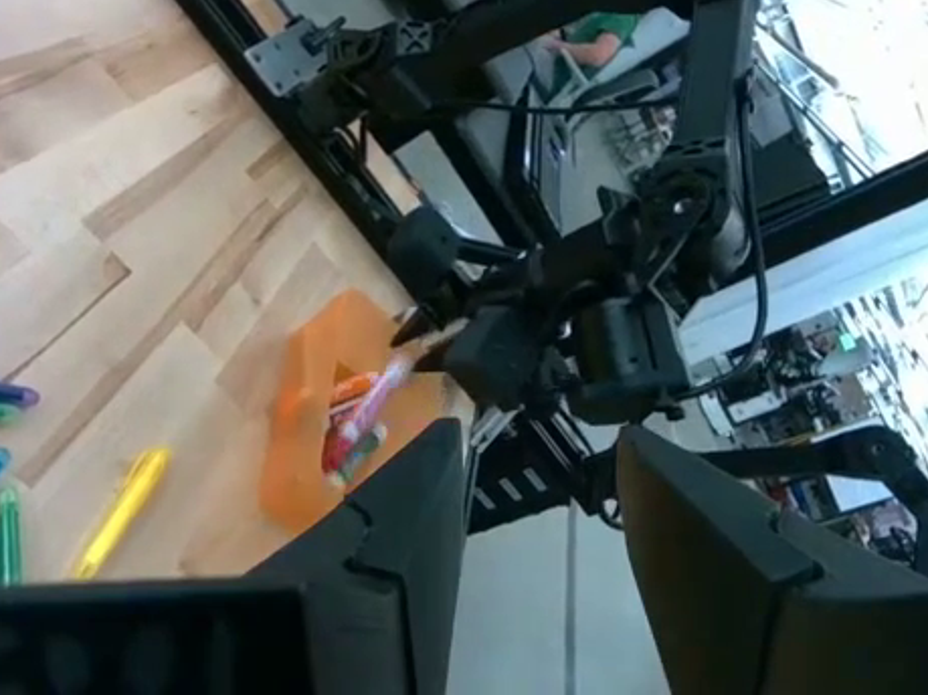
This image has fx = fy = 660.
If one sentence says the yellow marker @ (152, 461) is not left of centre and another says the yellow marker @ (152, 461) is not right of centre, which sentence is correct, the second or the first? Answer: the second
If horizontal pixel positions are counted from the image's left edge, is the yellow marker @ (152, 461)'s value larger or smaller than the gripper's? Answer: smaller
